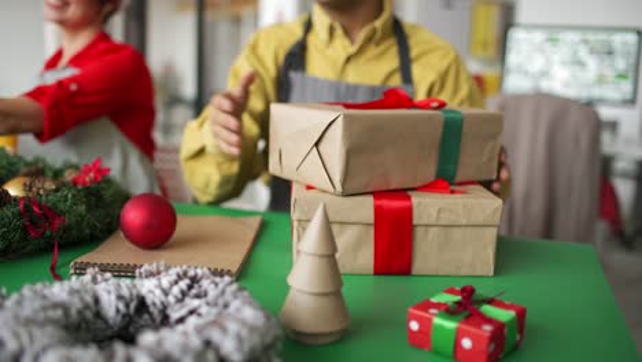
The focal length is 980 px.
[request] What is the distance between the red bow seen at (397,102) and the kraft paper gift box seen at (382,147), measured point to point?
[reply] 0.4 ft
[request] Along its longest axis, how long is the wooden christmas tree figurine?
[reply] 0.5 ft
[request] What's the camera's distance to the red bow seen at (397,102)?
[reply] 4.3 ft
